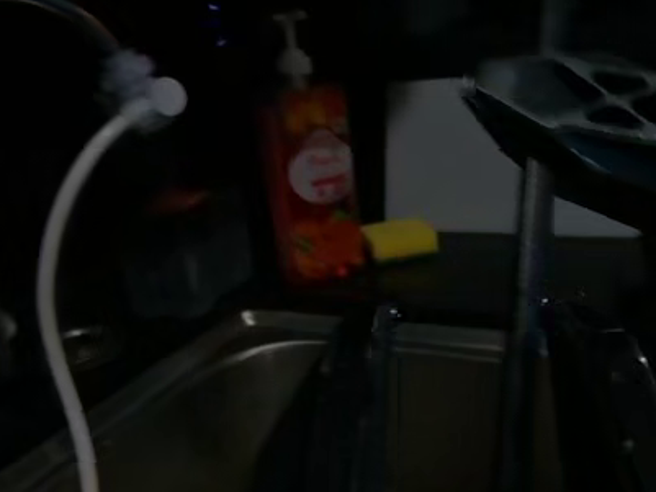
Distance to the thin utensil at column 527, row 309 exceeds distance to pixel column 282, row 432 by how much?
2.0 cm

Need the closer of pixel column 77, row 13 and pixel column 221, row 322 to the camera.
Pixel column 77, row 13

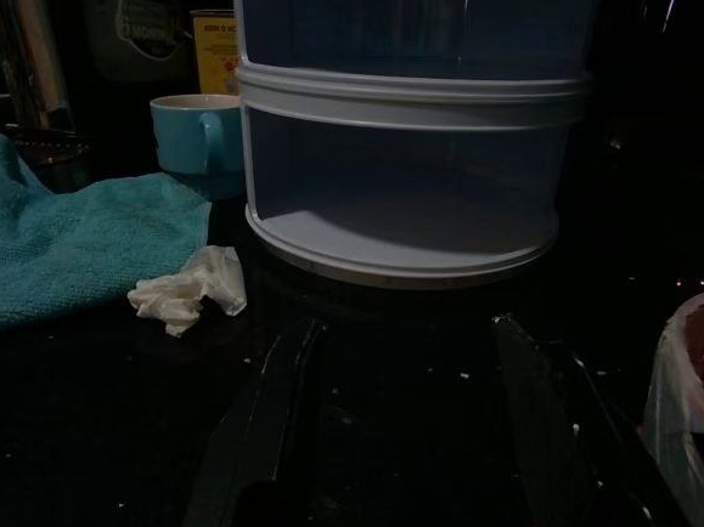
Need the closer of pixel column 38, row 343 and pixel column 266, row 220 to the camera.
Pixel column 38, row 343

